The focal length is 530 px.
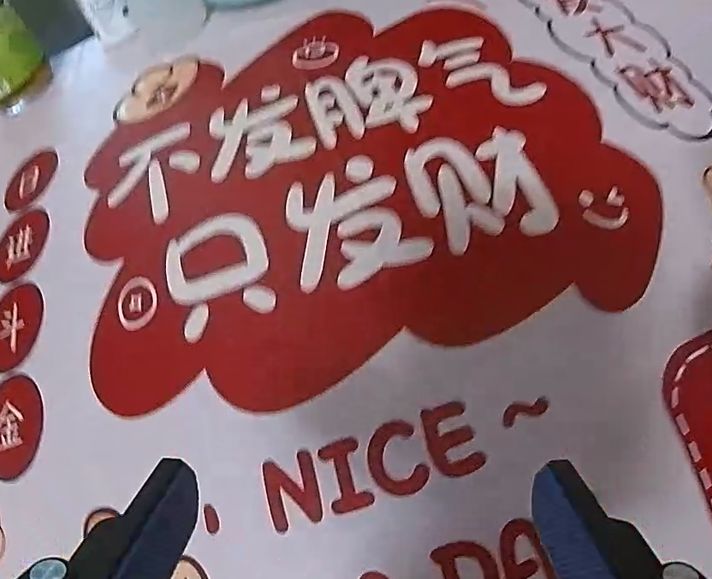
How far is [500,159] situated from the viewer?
0.277 meters

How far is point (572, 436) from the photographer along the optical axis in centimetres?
20.0

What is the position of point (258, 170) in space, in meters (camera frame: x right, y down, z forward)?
(-0.058, -0.070, 0.303)

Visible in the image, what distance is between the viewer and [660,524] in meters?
0.174

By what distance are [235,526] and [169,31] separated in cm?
39.8

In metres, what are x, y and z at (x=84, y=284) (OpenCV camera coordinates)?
(-0.162, -0.005, 0.286)

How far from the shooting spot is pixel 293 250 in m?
0.269

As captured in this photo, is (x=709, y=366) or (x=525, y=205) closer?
(x=709, y=366)

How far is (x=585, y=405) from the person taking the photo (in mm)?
205

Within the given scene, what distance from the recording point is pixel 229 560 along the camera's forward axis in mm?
197

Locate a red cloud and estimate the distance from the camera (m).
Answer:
[363,230], 0.267 m

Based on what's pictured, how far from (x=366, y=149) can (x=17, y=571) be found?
12.01 inches

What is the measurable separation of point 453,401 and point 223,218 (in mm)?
162

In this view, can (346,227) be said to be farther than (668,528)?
Yes

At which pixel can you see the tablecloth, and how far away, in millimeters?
[363, 8], 377 millimeters

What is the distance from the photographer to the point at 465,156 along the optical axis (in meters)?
0.282

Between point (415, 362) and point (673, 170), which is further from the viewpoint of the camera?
point (673, 170)

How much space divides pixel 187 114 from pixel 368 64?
130mm

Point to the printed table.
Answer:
(363, 453)

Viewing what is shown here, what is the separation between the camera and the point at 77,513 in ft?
0.712
